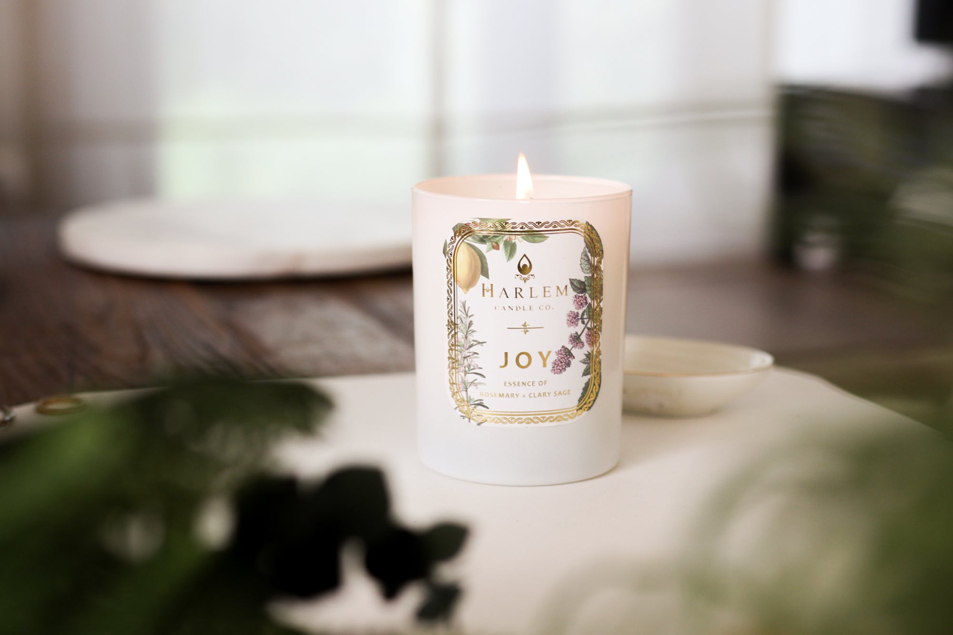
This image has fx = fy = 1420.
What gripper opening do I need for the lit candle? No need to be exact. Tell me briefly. 7 centimeters wide.
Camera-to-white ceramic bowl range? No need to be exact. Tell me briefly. Around 56 centimeters.
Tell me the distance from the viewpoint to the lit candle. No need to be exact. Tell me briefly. 49 centimeters.
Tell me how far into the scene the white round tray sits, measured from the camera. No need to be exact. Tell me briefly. Depth: 104 centimeters.
